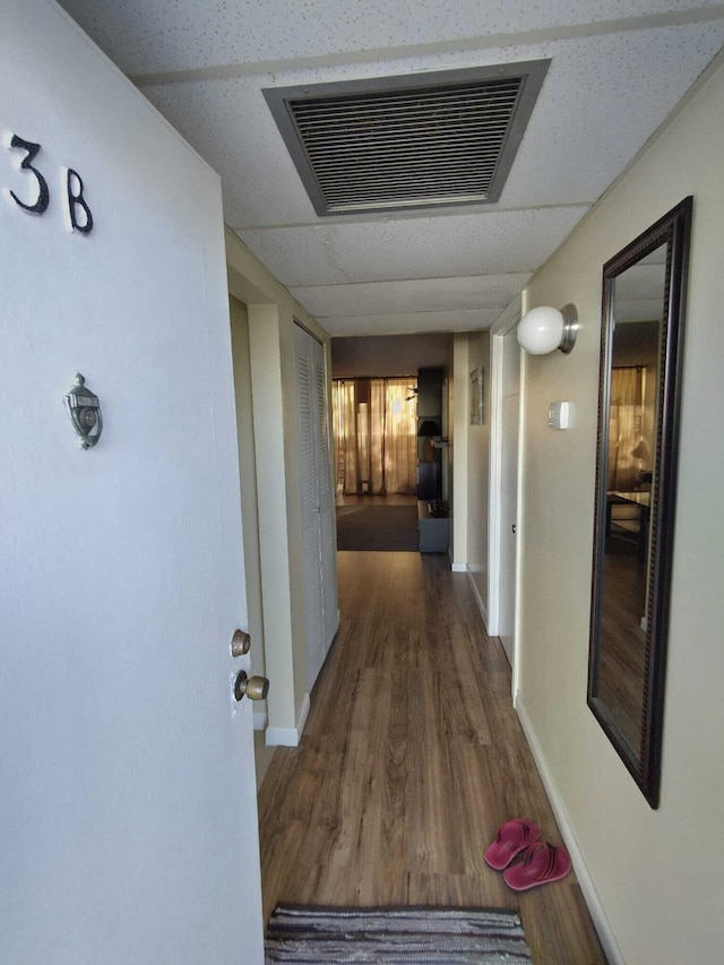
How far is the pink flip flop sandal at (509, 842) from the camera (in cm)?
153.6
